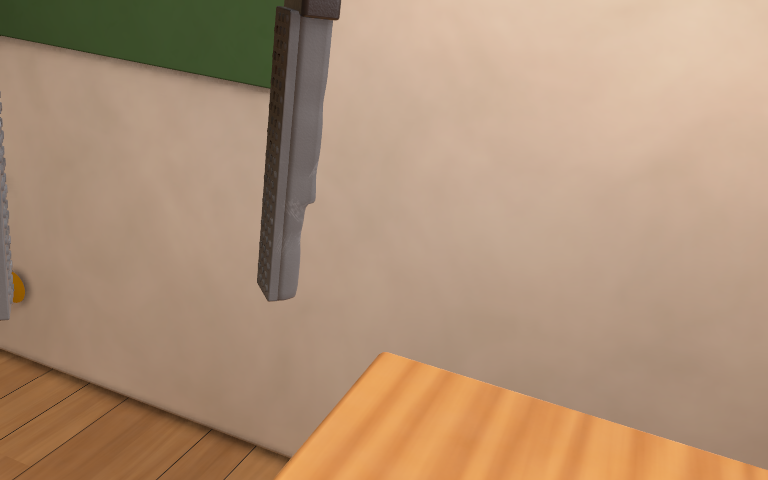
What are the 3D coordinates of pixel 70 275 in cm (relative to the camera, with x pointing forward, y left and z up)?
(189.1, 86.4, -9.8)

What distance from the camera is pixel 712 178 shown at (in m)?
1.233

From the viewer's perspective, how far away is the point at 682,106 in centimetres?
121.7

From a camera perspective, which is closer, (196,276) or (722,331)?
(722,331)

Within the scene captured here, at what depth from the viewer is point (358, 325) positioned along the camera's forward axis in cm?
159.7

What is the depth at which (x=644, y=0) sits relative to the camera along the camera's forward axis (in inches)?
46.87

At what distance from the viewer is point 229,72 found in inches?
59.48

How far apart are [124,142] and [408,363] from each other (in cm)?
119.2

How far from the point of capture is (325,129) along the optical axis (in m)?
1.483

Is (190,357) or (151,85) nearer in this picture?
(151,85)

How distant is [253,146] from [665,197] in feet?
2.880

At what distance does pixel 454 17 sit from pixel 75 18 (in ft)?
3.016

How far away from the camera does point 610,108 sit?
1261 mm

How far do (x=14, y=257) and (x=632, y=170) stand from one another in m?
1.666

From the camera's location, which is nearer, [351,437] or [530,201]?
[351,437]

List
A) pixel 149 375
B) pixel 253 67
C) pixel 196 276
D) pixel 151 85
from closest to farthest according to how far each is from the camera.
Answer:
pixel 253 67, pixel 151 85, pixel 196 276, pixel 149 375

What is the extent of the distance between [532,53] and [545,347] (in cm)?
60.0

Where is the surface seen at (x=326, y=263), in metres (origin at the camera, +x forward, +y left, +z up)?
(1.580, 0.132, -0.054)

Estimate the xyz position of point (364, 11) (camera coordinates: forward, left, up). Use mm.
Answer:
(1376, 39, 458)

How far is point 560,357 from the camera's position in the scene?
1437mm

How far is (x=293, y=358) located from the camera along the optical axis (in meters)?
1.694

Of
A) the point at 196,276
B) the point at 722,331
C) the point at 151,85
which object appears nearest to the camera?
the point at 722,331

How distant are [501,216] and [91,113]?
104.6 cm
